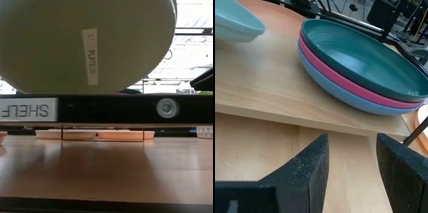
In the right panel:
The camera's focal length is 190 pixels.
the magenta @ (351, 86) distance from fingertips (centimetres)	9.5
